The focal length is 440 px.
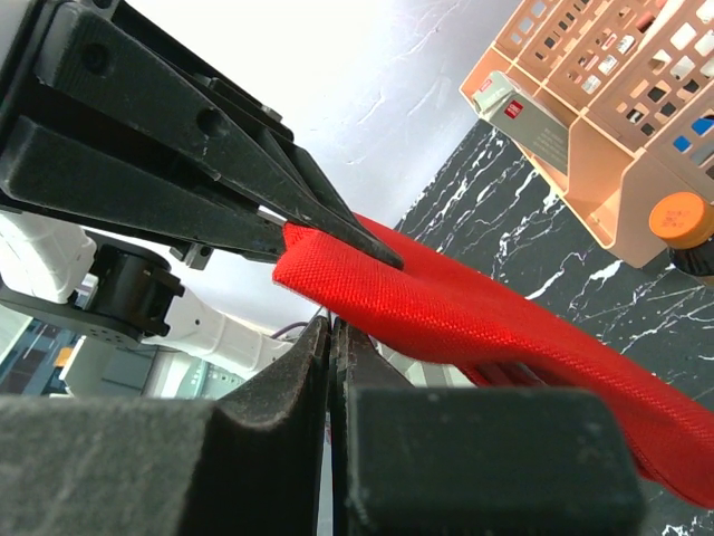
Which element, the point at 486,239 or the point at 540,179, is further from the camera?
the point at 486,239

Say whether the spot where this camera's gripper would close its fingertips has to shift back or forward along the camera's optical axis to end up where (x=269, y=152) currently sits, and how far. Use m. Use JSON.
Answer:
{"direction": "forward", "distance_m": 0.021}

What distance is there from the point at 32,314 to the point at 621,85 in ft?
1.805

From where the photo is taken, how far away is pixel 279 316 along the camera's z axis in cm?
98.8

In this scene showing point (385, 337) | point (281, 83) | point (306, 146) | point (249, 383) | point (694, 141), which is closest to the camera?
point (249, 383)

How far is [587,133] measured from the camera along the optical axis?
1.193 feet

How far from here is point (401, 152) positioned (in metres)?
0.743

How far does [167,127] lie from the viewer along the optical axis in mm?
130

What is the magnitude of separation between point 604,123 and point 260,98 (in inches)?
19.57

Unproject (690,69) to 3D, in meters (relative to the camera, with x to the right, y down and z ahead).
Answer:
(0.261, -0.159, 0.342)

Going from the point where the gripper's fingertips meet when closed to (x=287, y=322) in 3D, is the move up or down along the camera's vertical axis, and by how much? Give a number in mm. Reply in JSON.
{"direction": "down", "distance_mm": 97}

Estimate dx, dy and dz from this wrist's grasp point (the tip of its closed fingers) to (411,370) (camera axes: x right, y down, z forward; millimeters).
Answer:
(78, 112, 430)

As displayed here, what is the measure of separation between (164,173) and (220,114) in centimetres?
2.7

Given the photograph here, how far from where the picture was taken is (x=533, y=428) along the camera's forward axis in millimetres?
32

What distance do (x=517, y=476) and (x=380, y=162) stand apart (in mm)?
751

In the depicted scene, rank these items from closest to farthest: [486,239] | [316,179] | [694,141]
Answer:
[316,179]
[694,141]
[486,239]

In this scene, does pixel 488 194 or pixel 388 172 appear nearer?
pixel 488 194

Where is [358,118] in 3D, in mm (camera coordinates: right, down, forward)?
(1, -246, 704)

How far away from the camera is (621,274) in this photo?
369mm

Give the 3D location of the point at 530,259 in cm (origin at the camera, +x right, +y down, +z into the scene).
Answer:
(18.5, -1.3, 46.9)

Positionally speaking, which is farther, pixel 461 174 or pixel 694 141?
pixel 461 174

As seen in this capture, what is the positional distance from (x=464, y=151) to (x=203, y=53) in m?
0.415

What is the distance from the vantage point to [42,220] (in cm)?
31.3

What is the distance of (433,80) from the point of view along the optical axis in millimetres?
671

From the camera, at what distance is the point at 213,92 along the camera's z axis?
0.506 ft

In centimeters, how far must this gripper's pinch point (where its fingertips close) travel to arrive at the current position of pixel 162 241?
8.7

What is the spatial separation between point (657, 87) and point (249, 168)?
0.367 meters
